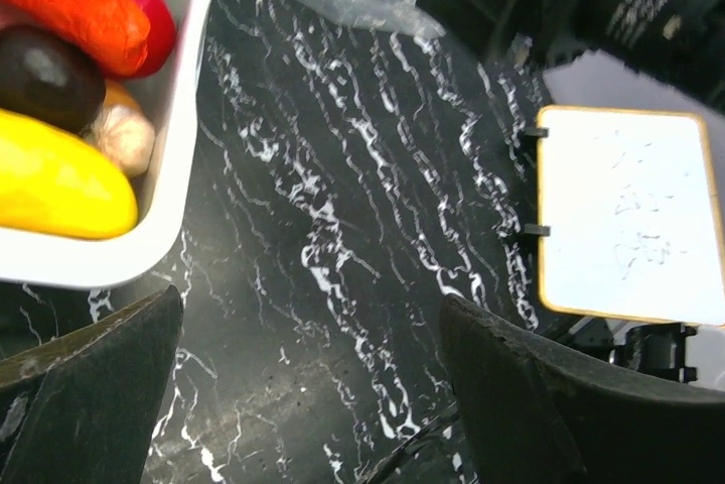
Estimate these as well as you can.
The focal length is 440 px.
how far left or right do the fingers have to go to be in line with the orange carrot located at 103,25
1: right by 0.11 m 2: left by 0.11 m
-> 2
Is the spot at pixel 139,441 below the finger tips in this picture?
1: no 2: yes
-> 2
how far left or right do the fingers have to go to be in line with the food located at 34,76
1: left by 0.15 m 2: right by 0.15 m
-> 1
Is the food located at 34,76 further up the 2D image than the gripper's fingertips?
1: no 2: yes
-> 2
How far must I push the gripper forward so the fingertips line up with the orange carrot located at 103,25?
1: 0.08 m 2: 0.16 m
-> 2
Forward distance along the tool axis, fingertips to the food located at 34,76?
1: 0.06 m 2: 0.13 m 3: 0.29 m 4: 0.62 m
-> 2
